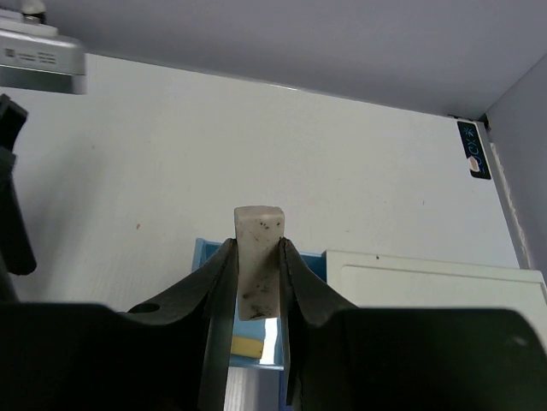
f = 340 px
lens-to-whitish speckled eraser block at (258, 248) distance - 15 cm
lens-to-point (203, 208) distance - 40 cm
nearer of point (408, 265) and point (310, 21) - Point (408, 265)
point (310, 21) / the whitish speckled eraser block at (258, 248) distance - 43 cm
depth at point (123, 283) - 34 cm
